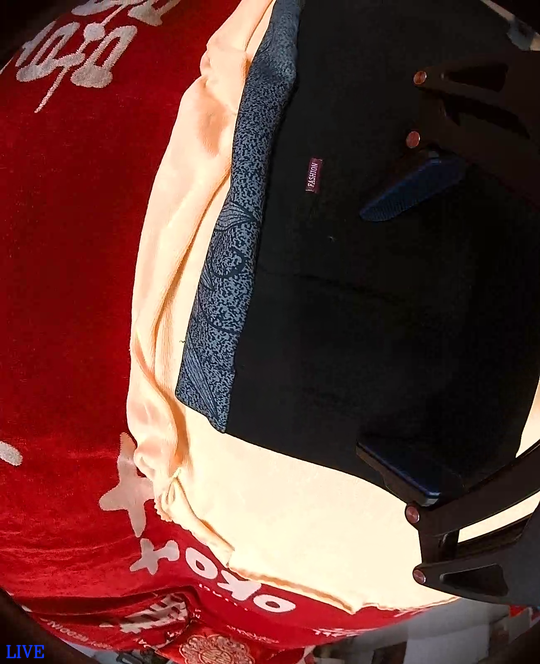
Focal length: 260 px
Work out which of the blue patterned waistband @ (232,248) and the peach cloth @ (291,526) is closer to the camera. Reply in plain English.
Looking at the blue patterned waistband @ (232,248) and the peach cloth @ (291,526), what sits nearer the lens is the blue patterned waistband.
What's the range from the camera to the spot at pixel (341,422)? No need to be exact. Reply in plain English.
The spot at pixel (341,422) is at a depth of 117 mm.
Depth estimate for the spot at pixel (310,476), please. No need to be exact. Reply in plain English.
By my estimate, the spot at pixel (310,476) is 156 mm from the camera.
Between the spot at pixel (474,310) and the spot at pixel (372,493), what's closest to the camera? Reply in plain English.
Depth-wise, of the spot at pixel (474,310) and the spot at pixel (372,493), the nearer is the spot at pixel (474,310).
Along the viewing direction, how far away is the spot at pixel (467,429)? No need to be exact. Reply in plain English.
From the lens, the spot at pixel (467,429) is about 90 mm away.
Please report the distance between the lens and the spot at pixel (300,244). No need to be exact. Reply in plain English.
The estimated depth of the spot at pixel (300,244) from the camera is 117 mm.
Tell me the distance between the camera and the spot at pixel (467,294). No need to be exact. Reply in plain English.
The distance from the camera to the spot at pixel (467,294) comes out to 89 mm.
